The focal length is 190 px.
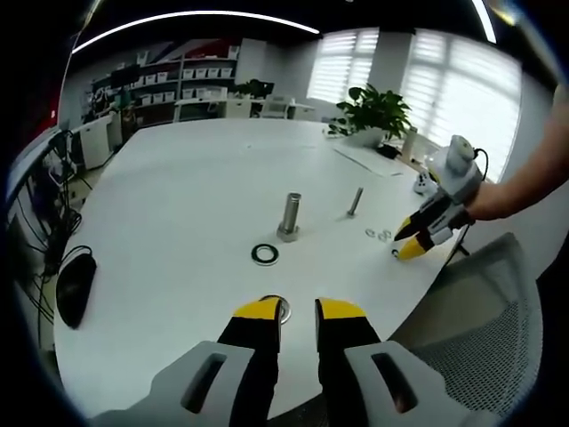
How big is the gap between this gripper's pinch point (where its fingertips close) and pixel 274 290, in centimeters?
8.8

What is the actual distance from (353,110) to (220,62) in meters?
5.73

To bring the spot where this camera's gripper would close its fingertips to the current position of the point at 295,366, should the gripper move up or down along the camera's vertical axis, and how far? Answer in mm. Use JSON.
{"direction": "down", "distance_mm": 90}

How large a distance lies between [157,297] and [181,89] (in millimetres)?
6177

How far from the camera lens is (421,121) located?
6.746 ft

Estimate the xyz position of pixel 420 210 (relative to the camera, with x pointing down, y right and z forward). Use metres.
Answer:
(-0.010, 0.215, 0.267)

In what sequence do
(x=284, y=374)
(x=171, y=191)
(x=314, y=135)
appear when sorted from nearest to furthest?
(x=284, y=374) < (x=171, y=191) < (x=314, y=135)

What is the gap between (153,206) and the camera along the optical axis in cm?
27.0

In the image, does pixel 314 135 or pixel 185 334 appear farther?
pixel 314 135

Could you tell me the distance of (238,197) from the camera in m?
0.34

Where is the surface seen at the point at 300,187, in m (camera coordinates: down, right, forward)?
(-0.063, 0.015, 0.406)

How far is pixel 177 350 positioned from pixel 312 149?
690 mm

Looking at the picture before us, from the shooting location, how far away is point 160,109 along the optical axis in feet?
12.42

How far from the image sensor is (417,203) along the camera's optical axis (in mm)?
480

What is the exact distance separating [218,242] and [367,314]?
215 millimetres

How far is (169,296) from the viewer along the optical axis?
16.2cm

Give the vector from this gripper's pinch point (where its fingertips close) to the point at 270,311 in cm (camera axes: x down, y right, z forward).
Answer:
(-0.1, -1.0, -3.6)

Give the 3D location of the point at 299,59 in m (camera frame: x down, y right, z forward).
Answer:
(-4.530, 0.144, 4.027)

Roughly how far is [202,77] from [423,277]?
6.37 meters

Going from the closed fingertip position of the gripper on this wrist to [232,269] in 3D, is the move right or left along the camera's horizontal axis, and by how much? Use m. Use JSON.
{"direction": "left", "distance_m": 0.072}

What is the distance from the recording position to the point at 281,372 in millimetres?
129

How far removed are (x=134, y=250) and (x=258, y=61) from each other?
20.955 ft

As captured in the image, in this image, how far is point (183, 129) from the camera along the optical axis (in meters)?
0.70

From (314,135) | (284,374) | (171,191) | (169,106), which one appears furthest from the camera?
(169,106)

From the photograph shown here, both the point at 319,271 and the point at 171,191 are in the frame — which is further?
the point at 171,191

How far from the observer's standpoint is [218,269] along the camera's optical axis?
0.21 meters
